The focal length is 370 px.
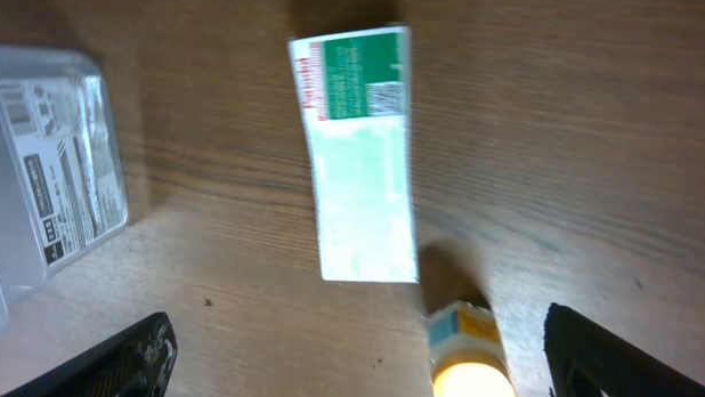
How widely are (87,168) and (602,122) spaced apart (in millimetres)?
272

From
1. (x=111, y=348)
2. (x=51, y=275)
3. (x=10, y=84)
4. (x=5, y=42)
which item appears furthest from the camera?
(x=5, y=42)

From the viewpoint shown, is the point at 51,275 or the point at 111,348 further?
the point at 51,275

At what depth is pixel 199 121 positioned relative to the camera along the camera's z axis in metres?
0.216

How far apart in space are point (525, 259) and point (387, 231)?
0.282 ft

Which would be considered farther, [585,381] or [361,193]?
[361,193]

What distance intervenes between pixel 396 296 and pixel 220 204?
0.124 metres

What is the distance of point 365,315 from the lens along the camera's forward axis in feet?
0.789

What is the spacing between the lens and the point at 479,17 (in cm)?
17.3

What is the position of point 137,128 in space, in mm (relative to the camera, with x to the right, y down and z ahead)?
(-133, -43, 225)

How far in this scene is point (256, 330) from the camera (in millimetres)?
261

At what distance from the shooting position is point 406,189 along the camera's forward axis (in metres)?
0.175

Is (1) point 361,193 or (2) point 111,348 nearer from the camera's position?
(2) point 111,348

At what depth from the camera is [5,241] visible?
158 mm

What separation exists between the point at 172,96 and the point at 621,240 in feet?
0.855

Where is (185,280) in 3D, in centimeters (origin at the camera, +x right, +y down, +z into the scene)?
(-11.8, 5.7, 25.7)

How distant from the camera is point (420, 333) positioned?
23.8 cm

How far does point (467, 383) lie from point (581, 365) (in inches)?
4.53

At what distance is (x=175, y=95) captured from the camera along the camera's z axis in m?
0.213

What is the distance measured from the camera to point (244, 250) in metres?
0.240

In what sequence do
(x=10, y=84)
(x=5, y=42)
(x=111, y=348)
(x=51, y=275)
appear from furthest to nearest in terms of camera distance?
(x=5, y=42) → (x=51, y=275) → (x=10, y=84) → (x=111, y=348)

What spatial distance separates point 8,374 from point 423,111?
17.03 inches

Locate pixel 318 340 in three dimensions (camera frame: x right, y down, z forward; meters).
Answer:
(-0.023, 0.098, 0.254)
